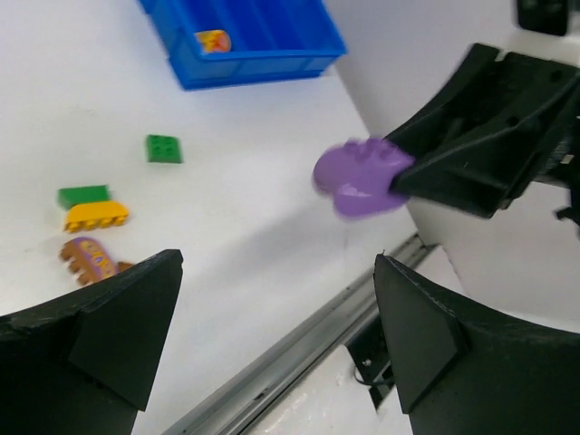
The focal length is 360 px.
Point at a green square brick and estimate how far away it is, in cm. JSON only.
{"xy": [164, 149], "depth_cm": 46.9}
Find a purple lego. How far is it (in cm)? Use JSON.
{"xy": [355, 172], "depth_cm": 21.2}
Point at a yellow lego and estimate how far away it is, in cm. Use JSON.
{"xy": [93, 215], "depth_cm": 38.2}
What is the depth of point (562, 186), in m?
0.290
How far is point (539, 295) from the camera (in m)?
0.710
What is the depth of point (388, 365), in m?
0.603
